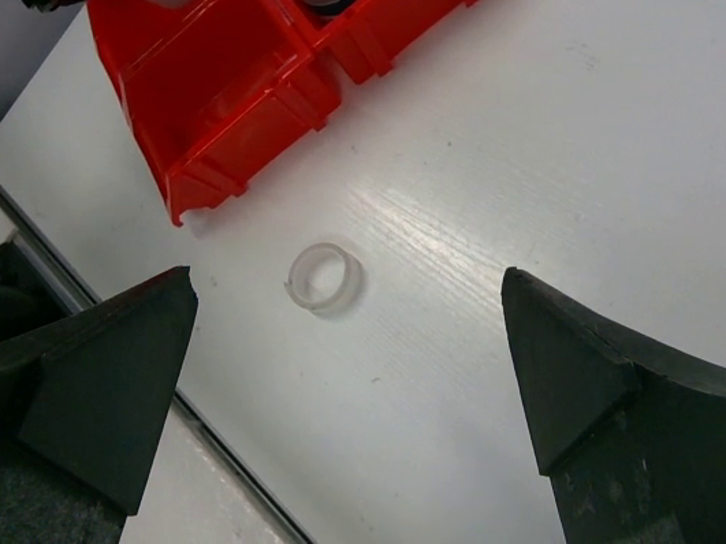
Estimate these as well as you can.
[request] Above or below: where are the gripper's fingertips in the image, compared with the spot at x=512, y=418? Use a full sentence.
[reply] In the image, the gripper's fingertips are above the spot at x=512, y=418.
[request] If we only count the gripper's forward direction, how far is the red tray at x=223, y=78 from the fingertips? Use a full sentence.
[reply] The forward distance from the fingertips along the gripper's axis to the red tray is 32.1 cm.
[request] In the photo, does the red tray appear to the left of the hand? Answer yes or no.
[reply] Yes
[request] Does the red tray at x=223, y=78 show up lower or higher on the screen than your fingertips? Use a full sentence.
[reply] The red tray at x=223, y=78 is higher in the photo.
